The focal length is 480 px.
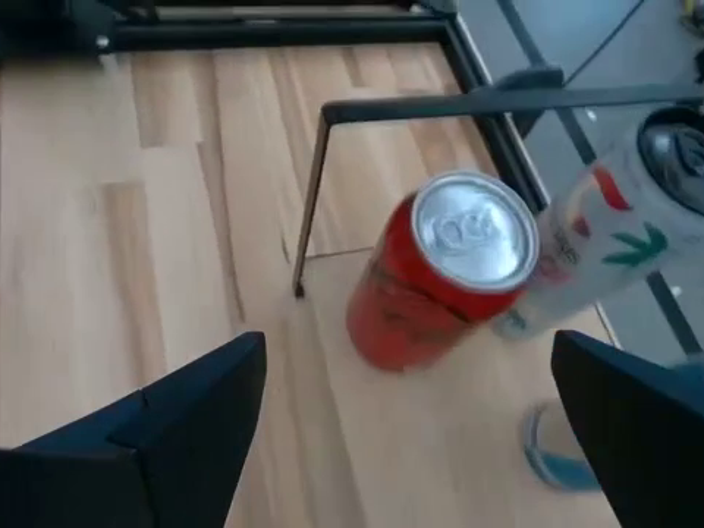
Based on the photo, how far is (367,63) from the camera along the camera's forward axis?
1.491 ft

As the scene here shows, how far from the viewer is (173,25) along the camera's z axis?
412mm

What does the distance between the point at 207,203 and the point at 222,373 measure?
11.73 inches

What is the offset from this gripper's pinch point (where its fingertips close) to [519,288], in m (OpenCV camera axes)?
(0.053, -0.010, 0.080)

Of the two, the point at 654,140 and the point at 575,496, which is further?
the point at 575,496

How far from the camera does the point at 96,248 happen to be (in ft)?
1.085

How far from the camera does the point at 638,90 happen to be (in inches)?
9.05

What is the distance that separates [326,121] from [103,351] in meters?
0.218

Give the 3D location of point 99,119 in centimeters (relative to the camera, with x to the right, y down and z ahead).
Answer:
(-19.6, -11.2, 37.4)

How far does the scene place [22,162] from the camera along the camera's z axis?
0.348m

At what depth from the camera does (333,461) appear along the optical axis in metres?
0.299

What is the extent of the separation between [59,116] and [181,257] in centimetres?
15.2

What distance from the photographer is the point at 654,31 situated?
2.074 m

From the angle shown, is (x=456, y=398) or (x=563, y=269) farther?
(x=456, y=398)

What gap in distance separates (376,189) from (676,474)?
34.0 centimetres

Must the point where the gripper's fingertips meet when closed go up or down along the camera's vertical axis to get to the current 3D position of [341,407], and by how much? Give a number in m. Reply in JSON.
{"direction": "down", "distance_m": 0.062}

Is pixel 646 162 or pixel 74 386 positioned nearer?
pixel 646 162

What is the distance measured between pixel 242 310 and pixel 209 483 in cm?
25.8

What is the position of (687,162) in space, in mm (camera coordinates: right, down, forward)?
(133, -40, 182)

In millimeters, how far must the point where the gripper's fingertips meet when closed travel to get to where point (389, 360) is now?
158

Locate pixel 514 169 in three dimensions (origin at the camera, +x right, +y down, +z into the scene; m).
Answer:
(0.143, -0.083, 0.414)

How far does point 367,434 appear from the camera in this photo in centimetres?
26.8

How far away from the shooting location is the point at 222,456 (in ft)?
0.271

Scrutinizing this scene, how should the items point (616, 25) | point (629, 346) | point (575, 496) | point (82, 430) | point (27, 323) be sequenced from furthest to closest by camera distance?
point (616, 25)
point (629, 346)
point (27, 323)
point (575, 496)
point (82, 430)

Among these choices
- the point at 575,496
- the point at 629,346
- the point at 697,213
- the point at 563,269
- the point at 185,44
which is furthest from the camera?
the point at 629,346

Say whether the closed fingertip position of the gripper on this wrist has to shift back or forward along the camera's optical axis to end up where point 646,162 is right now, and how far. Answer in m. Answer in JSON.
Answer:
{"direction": "forward", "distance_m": 0.070}

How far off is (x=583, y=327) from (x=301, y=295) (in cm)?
19.8
